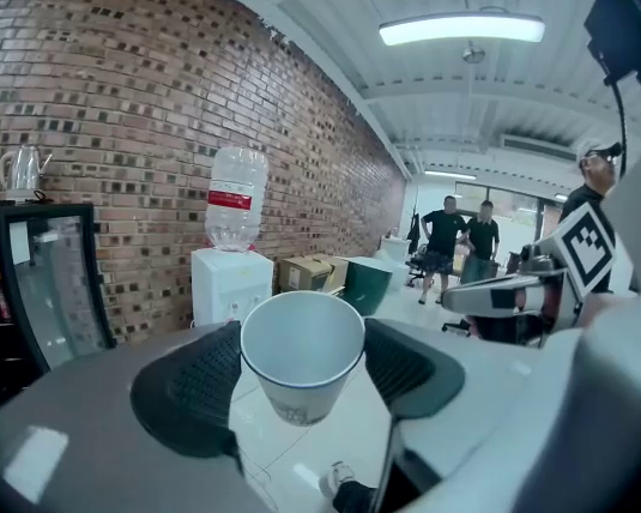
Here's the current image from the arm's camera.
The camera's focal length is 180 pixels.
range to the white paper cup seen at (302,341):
11.2 centimeters
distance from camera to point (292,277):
133.7 centimeters
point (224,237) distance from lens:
67.3 centimeters
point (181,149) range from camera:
63.6 centimeters
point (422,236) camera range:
443.1 centimeters
